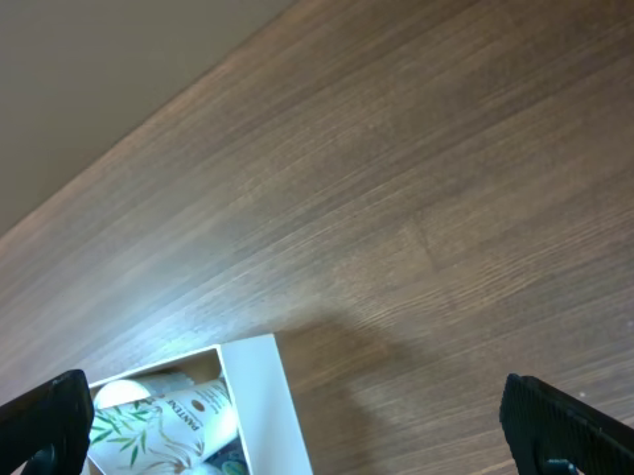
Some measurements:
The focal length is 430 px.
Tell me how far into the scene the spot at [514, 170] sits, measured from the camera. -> 386 millimeters
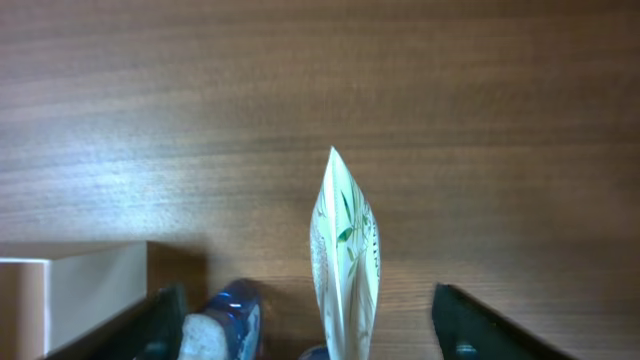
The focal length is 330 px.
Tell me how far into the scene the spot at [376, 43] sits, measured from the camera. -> 304 millimeters
